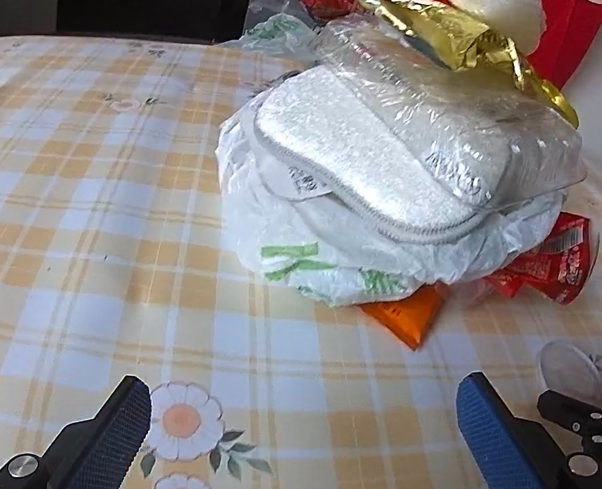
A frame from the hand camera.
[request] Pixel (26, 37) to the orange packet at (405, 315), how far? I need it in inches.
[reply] Straight line: 24.2 inches.
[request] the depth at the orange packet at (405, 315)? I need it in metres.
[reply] 0.245 metres.
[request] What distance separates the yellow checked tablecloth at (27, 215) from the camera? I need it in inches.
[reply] That's 9.3 inches.
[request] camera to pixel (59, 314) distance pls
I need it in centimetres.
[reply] It's about 19.4 centimetres away.
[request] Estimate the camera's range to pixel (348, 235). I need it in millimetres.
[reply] It's 207 millimetres away.
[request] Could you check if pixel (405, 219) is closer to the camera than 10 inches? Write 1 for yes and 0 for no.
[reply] 1
